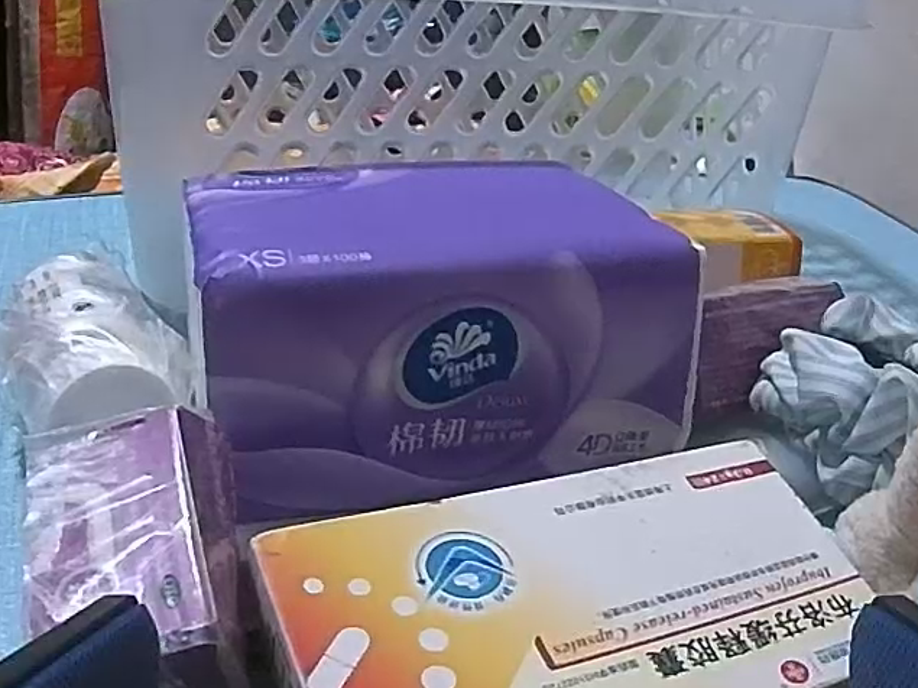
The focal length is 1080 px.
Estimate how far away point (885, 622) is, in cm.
13.0
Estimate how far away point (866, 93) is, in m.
1.111
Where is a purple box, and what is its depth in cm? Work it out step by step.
Location: (402, 330)
Edge pixels: (193, 352), (697, 322)
Size in the image = sqrt((697 - 193)**2 + (352 - 322)**2) = 505 px
Real size ~ 11.7 cm
Distance = focal length * real size / size in the image = 1080 * 11.7 / 505 = 25.0 cm
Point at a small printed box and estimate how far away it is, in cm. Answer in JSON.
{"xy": [506, 662], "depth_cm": 18.8}
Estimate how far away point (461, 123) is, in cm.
34.4
